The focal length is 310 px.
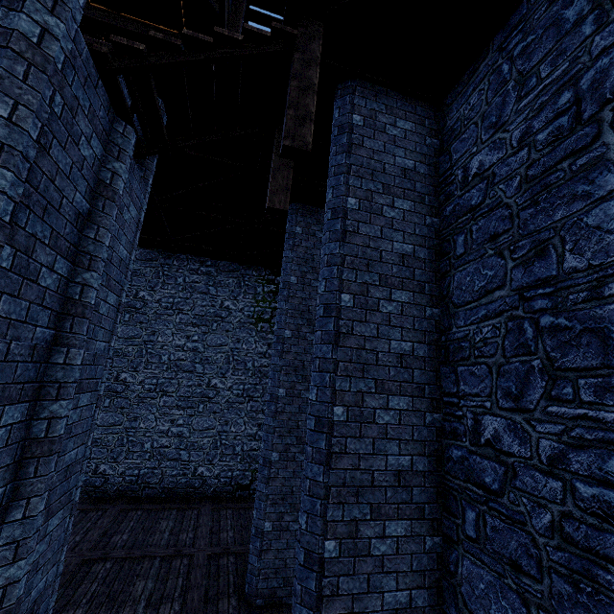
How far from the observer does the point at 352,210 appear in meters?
4.57

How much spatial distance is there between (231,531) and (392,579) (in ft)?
26.3

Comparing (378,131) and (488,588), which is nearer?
(488,588)

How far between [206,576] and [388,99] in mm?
11087

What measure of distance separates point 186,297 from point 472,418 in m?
12.4

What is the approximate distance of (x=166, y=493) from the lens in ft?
39.1

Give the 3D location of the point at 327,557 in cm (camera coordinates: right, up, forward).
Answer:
(24, -290, 354)

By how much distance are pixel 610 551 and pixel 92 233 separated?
18.8 feet

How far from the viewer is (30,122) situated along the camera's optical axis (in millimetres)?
2480

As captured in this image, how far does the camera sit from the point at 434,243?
15.9ft

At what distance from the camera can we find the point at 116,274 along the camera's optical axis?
4.77m

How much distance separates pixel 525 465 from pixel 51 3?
6051mm

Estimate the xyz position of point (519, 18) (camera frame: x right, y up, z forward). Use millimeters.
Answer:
(2727, 3699, 3939)

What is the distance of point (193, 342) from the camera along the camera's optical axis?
13.3m

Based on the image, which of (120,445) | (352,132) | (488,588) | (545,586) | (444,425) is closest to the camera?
(545,586)

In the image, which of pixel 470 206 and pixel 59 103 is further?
pixel 470 206

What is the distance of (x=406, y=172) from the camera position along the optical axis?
4.98 metres

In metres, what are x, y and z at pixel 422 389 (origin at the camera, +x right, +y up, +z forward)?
(1.61, -1.16, 4.28)

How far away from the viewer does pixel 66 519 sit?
4.26m

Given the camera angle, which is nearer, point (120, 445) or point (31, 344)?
point (31, 344)

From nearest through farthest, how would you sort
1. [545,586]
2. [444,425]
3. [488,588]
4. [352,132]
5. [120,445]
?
[545,586] → [488,588] → [444,425] → [352,132] → [120,445]

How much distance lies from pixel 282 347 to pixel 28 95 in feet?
21.1

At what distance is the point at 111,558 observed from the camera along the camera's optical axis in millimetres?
7879
